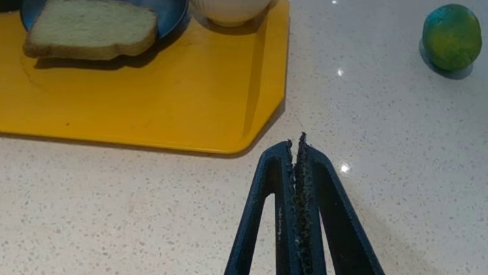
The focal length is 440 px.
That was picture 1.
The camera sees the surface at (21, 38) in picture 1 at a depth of 537 mm.
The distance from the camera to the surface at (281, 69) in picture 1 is 478 mm.
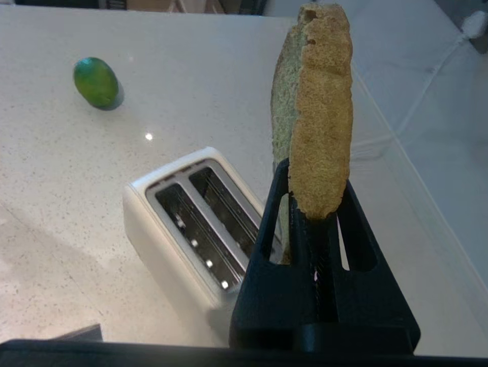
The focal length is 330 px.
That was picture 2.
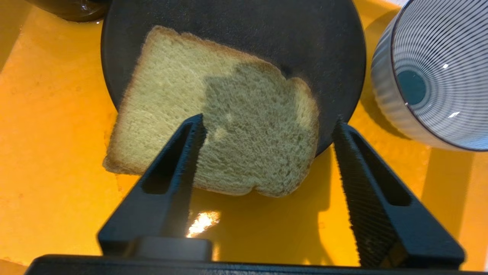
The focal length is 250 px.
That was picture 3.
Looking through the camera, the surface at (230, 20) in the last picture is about 191 mm away.
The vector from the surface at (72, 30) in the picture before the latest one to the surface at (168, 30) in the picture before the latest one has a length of 181 mm.
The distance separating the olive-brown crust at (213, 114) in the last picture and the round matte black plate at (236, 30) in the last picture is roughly 76 mm.
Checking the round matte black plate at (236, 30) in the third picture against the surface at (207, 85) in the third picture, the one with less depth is the surface at (207, 85) in the third picture.
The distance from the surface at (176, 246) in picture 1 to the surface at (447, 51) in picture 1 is 368 mm.
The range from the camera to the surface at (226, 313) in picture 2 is 318 mm.
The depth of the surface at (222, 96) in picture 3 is 165 mm.
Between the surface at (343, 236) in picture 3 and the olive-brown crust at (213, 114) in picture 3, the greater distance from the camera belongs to the surface at (343, 236) in picture 3.
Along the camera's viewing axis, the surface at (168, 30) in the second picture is 720 mm out.
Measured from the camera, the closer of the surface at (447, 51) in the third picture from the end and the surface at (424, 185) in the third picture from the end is the surface at (424, 185) in the third picture from the end.
